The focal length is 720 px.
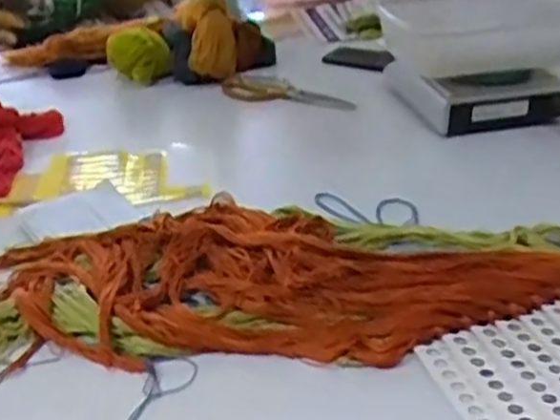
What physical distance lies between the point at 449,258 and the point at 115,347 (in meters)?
0.300

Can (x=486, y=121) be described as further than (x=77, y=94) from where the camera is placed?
No

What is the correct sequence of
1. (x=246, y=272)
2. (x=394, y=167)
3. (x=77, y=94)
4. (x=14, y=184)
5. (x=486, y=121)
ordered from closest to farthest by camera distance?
(x=246, y=272)
(x=14, y=184)
(x=486, y=121)
(x=394, y=167)
(x=77, y=94)

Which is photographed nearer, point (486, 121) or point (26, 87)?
point (486, 121)

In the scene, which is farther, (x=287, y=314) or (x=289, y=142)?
(x=289, y=142)

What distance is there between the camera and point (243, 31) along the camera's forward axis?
3.878 ft

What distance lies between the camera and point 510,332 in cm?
59.5

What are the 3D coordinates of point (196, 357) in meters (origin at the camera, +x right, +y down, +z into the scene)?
(-0.068, 0.120, 0.585)

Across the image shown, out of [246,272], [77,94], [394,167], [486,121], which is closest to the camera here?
[246,272]

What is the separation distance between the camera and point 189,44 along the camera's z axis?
113.5cm

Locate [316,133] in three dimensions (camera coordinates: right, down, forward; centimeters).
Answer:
(5.6, -11.8, 110.6)

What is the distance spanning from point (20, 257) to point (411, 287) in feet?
1.273

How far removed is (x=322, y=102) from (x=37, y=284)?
1.792ft

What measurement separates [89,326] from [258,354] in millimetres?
143

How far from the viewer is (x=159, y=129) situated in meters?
1.169

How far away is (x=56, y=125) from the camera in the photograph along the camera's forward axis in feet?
3.247

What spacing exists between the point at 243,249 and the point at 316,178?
53.0 cm

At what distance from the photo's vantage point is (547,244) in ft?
2.230

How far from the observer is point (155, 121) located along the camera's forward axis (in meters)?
1.161

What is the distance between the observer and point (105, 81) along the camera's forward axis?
115.7cm

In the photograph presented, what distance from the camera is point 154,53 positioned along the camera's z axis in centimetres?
114.2

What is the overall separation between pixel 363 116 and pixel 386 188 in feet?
0.428

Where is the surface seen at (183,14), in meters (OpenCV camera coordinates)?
(-0.150, -0.304, 1.124)
